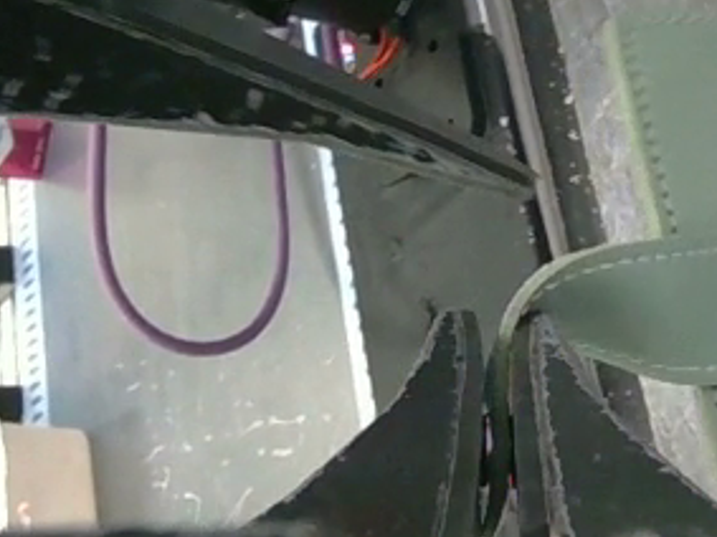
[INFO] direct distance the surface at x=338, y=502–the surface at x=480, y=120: 39.7cm.
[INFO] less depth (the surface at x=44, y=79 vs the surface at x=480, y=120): The surface at x=44, y=79.
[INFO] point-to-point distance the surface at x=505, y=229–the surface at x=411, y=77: 9.2cm.
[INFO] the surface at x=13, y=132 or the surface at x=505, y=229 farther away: The surface at x=13, y=132.
